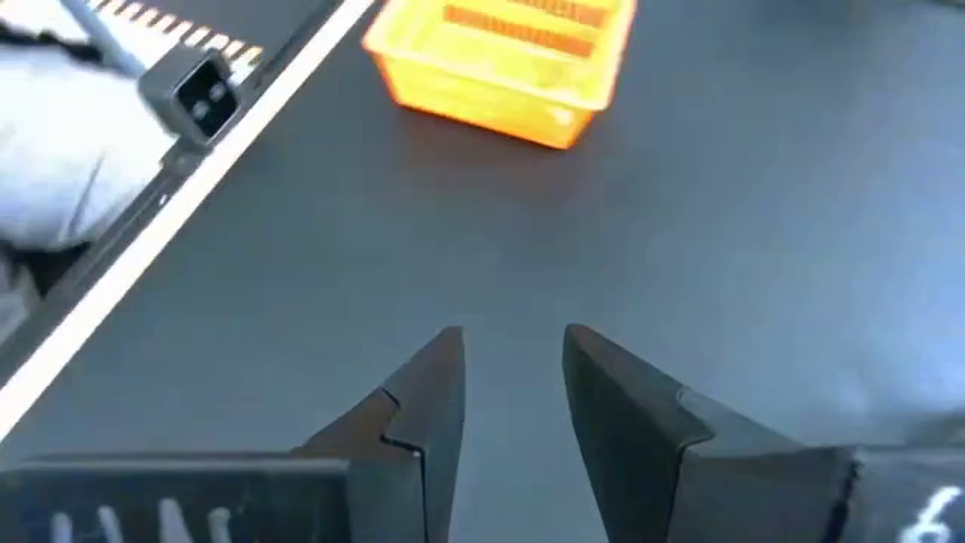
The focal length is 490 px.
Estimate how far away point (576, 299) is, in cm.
29.3
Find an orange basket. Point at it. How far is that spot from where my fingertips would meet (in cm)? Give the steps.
Where the fingertips would meet: pixel (530, 355), depth: about 10.9 cm
Orange basket: pixel (484, 52), depth: about 37.9 cm
Forward = object depth - fingertip depth = 37.9 - 10.9 = 27.0 cm
Right of the fingertips: about -0.9 cm
Down from the fingertips: about -18.8 cm
Straight-line distance = sqrt(forward^2 + right^2 + down^2) = sqrt(27.0^2 + (-0.9)^2 + (-18.8)^2) = 32.9 cm
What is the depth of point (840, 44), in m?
0.405
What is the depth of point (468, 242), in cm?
30.7
